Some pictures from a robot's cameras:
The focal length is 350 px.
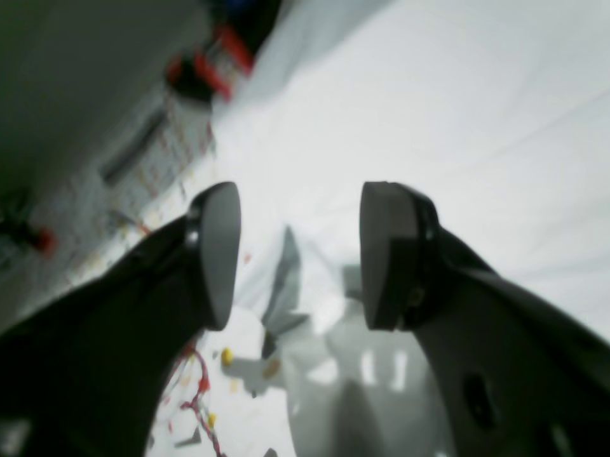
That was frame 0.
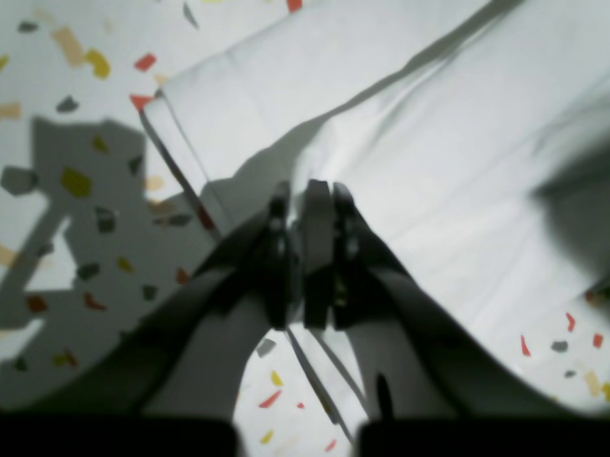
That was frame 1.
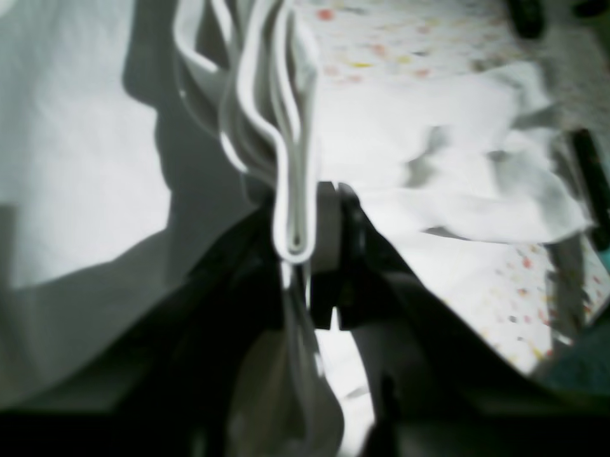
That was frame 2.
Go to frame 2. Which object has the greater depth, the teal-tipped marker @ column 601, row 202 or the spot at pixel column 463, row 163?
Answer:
The teal-tipped marker @ column 601, row 202.
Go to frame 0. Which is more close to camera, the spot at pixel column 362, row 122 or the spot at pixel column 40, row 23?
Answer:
The spot at pixel column 362, row 122.
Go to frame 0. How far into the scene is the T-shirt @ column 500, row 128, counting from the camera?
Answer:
181 millimeters.
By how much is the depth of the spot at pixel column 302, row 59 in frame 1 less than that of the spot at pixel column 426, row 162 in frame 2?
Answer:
124 millimeters.
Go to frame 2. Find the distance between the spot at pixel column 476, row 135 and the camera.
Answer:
332 millimeters.
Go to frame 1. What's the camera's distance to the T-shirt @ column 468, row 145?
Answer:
181 millimeters.
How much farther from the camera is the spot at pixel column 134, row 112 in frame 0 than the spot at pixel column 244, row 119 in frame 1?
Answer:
242 millimeters.
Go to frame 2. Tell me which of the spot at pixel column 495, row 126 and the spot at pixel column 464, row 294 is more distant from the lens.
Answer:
The spot at pixel column 495, row 126.
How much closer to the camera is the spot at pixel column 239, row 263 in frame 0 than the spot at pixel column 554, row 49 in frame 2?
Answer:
222 millimeters.
